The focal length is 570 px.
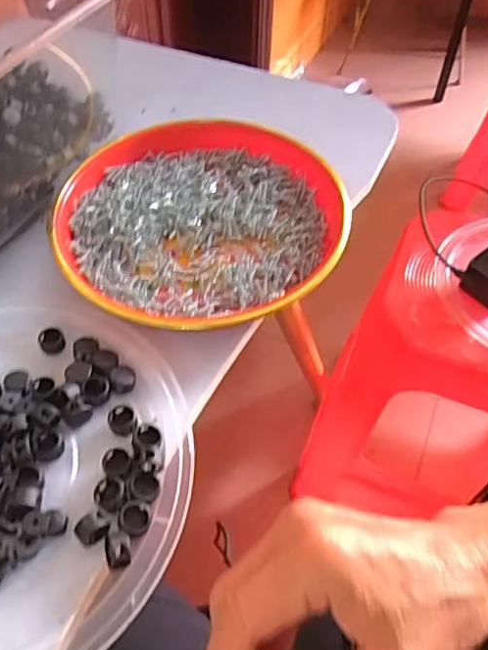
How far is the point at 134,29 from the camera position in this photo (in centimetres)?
119.3

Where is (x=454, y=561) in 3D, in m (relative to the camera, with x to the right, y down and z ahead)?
(0.081, 0.092, 0.239)

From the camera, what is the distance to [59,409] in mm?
342

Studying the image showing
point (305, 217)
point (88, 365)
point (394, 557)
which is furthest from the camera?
point (305, 217)

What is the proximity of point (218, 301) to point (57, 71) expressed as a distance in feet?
0.916

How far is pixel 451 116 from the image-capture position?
5.887ft

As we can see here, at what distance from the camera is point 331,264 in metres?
0.393

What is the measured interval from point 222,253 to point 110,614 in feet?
0.812

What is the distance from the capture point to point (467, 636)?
0.224m

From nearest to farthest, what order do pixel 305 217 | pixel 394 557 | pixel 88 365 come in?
pixel 394 557
pixel 88 365
pixel 305 217

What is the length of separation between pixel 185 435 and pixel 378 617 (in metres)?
0.162

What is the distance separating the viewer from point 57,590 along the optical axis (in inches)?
11.62

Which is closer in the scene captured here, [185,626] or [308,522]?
[308,522]

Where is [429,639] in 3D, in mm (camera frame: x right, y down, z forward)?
(65, 111, 219)

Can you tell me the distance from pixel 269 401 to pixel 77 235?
0.749 m

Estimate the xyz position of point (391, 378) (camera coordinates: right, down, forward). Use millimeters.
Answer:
(174, 61, 706)

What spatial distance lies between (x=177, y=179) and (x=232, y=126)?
2.86 inches

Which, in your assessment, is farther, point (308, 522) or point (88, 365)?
point (88, 365)

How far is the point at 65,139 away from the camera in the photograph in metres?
0.452

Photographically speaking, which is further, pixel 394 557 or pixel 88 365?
pixel 88 365

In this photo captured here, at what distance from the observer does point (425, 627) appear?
0.220 meters

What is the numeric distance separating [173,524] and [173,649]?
0.122 meters

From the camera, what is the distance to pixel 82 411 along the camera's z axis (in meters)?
0.341
